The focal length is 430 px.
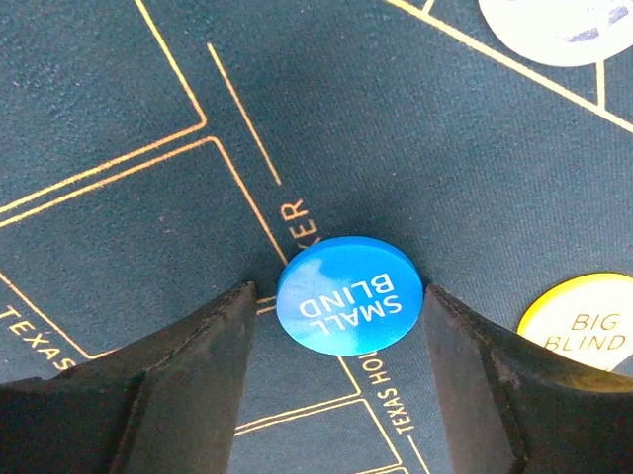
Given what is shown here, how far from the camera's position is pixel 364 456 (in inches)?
8.17

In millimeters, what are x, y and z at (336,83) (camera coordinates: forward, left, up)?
(110, -5, 39)

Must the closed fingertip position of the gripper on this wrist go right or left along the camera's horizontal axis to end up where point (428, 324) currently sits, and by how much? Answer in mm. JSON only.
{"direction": "right", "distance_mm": 30}

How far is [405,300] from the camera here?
0.14 meters

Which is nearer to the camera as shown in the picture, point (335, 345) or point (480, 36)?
point (480, 36)

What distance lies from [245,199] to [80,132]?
47 millimetres

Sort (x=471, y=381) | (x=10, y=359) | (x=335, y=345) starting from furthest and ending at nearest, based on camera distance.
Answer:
1. (x=10, y=359)
2. (x=335, y=345)
3. (x=471, y=381)

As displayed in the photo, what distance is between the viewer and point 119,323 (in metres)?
0.16

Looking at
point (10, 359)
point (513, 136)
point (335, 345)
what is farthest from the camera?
point (10, 359)

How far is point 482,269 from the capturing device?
0.14 m

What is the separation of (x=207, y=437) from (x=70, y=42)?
9.9 centimetres

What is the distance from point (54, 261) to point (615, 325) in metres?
0.20

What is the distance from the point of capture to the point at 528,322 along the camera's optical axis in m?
0.15

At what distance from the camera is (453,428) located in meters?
0.11

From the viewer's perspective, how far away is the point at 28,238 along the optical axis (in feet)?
0.45

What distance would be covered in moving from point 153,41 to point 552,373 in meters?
0.11

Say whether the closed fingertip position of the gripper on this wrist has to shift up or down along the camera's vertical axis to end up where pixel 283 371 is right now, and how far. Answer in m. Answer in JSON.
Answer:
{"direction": "down", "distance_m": 0.035}

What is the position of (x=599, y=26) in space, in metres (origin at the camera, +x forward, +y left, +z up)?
(0.100, -0.070, 0.052)

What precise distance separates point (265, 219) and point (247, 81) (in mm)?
41

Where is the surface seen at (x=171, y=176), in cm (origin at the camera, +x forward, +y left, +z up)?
(12.5, 4.1, 1.7)

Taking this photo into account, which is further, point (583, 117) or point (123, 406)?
point (583, 117)

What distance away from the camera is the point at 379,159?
0.12 m

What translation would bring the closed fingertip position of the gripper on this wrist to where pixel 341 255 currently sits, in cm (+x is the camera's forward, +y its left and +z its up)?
(-1.7, 0.0, 1.3)

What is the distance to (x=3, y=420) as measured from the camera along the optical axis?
4.6 cm

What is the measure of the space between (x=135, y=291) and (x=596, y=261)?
0.521ft

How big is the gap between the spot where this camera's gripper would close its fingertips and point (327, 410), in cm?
6.8

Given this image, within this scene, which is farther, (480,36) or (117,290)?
(117,290)
